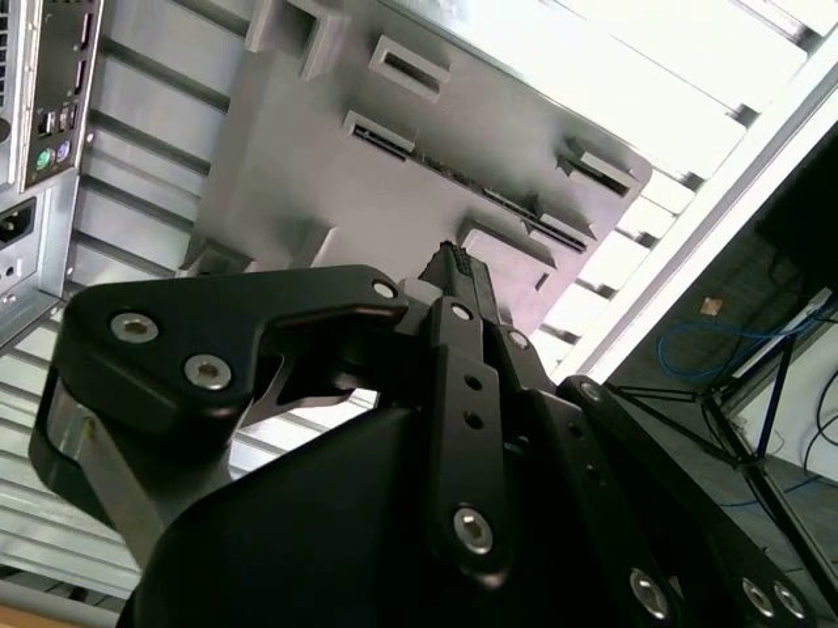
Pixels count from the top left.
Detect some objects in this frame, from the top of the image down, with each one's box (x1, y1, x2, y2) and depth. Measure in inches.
1. blue cable: [656, 306, 828, 379]; 39.0 in
2. black tripod stand: [606, 335, 838, 615]; 43.7 in

